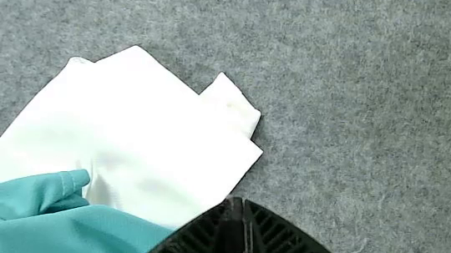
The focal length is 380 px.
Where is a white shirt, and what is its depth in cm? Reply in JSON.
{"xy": [143, 147], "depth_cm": 23.3}
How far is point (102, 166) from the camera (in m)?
0.231
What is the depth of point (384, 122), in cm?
24.6
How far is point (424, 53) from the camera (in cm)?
24.5
